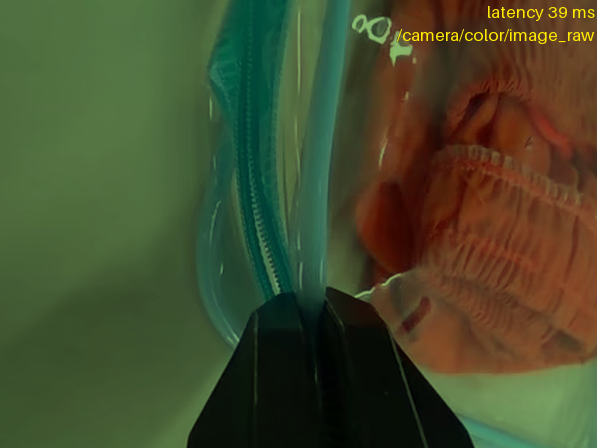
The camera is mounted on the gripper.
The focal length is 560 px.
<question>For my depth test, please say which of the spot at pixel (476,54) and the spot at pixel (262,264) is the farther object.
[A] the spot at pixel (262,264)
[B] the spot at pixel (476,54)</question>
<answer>[B]</answer>
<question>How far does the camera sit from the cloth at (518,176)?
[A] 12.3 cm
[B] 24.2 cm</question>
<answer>[A]</answer>
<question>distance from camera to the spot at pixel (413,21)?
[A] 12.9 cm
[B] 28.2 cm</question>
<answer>[A]</answer>
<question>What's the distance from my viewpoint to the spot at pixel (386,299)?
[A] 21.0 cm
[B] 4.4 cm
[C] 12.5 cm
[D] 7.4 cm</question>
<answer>[C]</answer>
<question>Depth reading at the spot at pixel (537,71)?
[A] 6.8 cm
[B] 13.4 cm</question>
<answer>[B]</answer>
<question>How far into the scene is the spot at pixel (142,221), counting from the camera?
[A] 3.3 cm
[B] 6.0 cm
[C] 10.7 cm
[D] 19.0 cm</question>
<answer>[C]</answer>
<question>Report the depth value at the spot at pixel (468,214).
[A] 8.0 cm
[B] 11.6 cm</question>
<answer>[B]</answer>
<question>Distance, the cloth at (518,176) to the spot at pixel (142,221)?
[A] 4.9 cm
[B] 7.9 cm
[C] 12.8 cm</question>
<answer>[B]</answer>
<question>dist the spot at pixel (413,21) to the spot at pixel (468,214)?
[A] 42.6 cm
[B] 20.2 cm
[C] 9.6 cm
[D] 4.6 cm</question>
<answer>[D]</answer>
